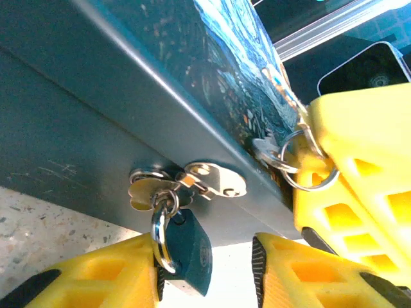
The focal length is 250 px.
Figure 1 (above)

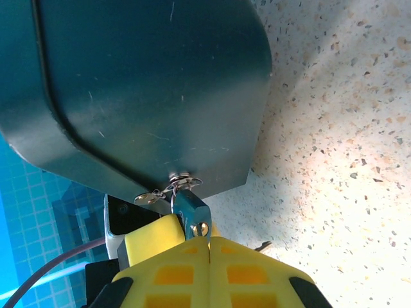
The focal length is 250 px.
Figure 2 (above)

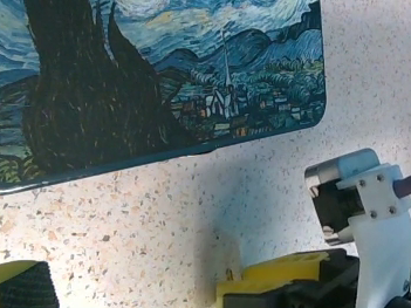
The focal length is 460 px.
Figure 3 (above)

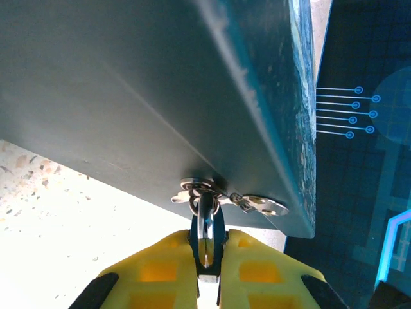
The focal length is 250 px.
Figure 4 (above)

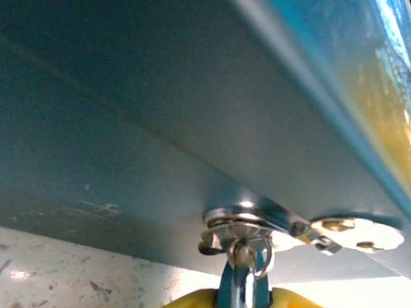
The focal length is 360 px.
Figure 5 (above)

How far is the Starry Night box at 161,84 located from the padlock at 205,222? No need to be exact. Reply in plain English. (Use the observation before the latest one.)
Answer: Straight-line distance, the Starry Night box at 161,84 to the padlock at 205,222: 47mm.
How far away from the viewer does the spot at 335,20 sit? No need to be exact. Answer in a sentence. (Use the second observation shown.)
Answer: The depth of the spot at 335,20 is 113mm.
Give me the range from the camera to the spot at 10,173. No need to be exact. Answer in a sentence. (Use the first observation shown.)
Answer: The image puts the spot at 10,173 at a depth of 73mm.
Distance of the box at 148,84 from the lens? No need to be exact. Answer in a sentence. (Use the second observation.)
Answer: The distance between the lens and the box at 148,84 is 66mm.
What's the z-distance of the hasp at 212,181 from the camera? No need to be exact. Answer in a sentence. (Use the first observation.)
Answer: Measured from the camera, the hasp at 212,181 is 63mm away.
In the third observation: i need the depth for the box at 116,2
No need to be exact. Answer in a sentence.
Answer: The z-distance from the camera to the box at 116,2 is 149mm.
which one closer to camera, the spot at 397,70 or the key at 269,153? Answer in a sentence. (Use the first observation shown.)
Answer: Comparing the spot at 397,70 and the key at 269,153, the smaller distance from the camera belongs to the key at 269,153.
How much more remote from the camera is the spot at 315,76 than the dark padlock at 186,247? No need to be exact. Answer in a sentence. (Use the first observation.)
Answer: The spot at 315,76 is farther from the camera than the dark padlock at 186,247 by 521mm.
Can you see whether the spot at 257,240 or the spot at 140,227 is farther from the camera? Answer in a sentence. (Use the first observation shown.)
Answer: Looking at the spot at 257,240 and the spot at 140,227, the one further back is the spot at 140,227.
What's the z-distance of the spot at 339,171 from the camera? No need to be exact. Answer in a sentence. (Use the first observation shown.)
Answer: Measured from the camera, the spot at 339,171 is 61mm away.
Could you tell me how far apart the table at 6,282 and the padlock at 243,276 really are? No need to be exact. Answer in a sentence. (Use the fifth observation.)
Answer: Between the table at 6,282 and the padlock at 243,276, the distance is 48mm.
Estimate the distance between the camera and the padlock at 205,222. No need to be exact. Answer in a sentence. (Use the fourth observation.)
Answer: The distance between the lens and the padlock at 205,222 is 76mm.
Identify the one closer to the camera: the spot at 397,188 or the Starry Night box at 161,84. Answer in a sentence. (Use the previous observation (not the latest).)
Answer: Between the spot at 397,188 and the Starry Night box at 161,84, the one that comes first in depth is the Starry Night box at 161,84.
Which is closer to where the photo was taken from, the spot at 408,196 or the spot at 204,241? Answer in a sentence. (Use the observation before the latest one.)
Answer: In the depth comparison of the spot at 408,196 and the spot at 204,241, the closer one is the spot at 204,241.
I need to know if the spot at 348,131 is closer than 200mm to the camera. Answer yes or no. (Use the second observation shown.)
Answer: Yes
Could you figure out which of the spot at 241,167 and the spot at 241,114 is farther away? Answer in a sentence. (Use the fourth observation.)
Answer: As for the spot at 241,167 and the spot at 241,114, the farther away is the spot at 241,167.
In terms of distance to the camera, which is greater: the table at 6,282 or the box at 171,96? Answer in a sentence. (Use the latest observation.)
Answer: Measured from the camera, the farther of the table at 6,282 and the box at 171,96 is the table.
